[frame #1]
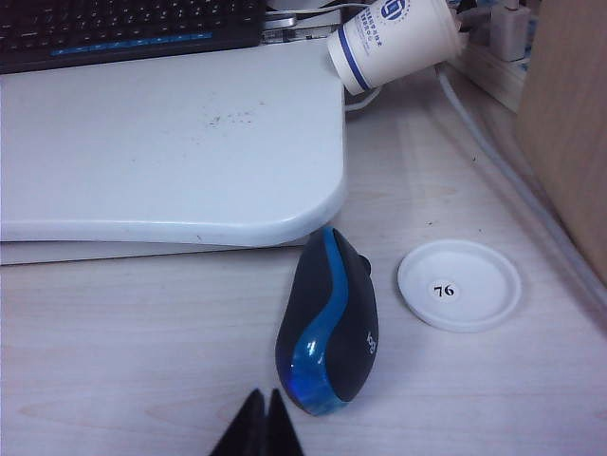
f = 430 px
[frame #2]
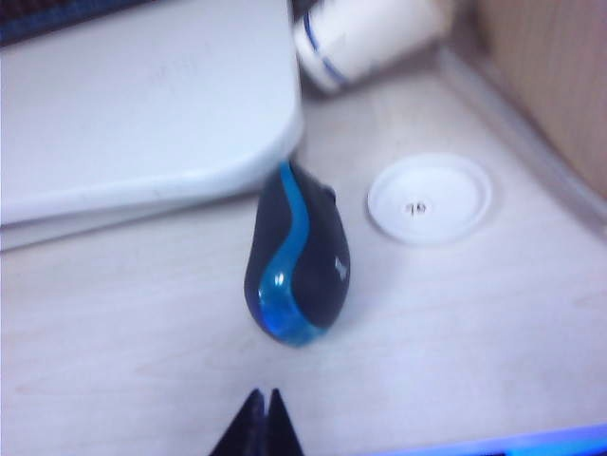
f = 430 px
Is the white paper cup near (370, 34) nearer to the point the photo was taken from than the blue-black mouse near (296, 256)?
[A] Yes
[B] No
[B] No
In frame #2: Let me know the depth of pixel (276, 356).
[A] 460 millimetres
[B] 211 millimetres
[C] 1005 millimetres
[B] 211 millimetres
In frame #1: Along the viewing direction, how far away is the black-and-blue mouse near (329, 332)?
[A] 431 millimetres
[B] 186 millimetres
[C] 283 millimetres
[B] 186 millimetres
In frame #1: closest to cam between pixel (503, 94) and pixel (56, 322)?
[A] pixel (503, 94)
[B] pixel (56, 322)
[B] pixel (56, 322)
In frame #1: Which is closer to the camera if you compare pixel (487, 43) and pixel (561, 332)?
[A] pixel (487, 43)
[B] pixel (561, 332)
[B] pixel (561, 332)
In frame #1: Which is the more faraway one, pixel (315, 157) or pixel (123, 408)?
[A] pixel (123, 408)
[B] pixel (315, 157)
[B] pixel (315, 157)
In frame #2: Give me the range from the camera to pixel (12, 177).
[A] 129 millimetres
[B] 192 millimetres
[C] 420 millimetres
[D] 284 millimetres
[D] 284 millimetres
